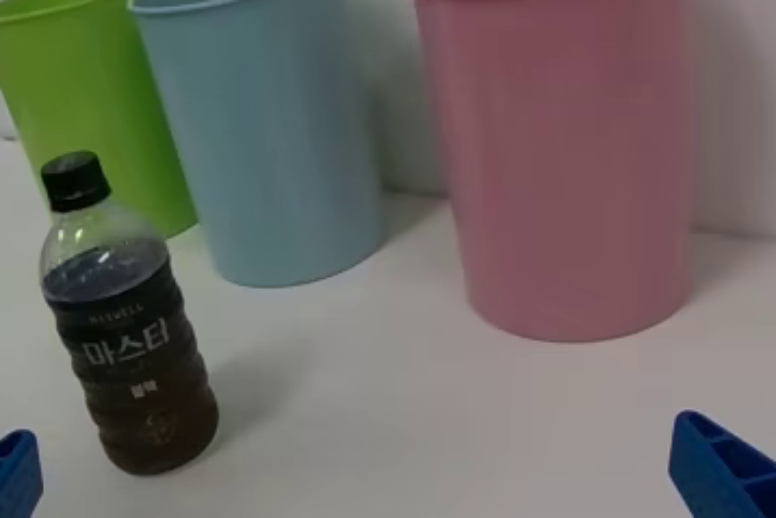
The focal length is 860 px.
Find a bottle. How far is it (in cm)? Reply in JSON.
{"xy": [115, 298], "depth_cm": 43.1}
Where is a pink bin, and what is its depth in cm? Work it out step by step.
Pixel: (560, 96)
Edges: (441, 132), (688, 132)
Apparent span = 688 - 441 = 247 px
Actual span ≈ 14.3 cm
Distance = focal length · actual span / apparent span = 860 · 14.3 / 247 = 49.8 cm
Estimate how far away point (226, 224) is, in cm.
64.3
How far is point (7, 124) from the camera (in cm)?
113.8
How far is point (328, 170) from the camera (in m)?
0.626
